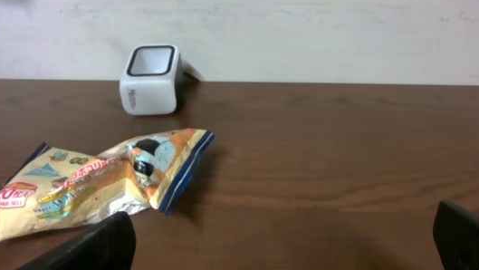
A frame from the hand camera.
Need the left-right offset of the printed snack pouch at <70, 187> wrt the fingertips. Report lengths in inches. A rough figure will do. Left by 8 in
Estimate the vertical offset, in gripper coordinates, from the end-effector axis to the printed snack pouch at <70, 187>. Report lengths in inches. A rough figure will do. Down by 4 in
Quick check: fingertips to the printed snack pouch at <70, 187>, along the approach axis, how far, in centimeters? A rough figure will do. 16 cm
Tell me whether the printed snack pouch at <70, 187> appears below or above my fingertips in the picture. Above
